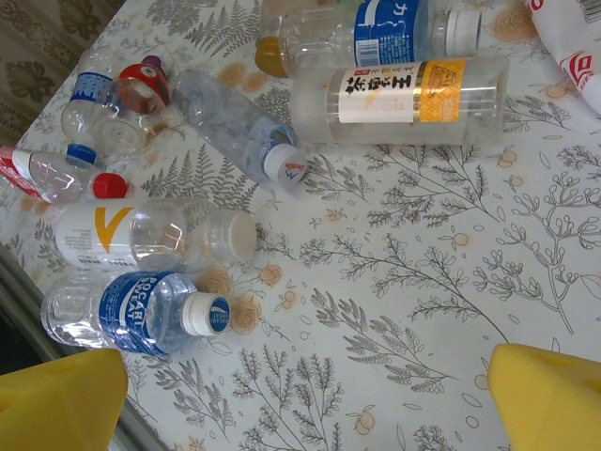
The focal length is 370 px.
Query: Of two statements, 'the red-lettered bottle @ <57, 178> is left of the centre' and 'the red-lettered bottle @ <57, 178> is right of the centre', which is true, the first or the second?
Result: The first.
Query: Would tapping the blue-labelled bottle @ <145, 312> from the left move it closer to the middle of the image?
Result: Yes.
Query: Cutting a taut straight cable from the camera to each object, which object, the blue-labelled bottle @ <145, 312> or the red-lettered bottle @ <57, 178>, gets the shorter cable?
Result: The blue-labelled bottle.
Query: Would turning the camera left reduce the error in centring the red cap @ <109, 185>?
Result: Yes.
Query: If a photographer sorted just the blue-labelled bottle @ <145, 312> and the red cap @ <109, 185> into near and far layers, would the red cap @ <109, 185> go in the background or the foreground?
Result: The background.
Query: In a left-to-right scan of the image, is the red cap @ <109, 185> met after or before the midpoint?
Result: Before.
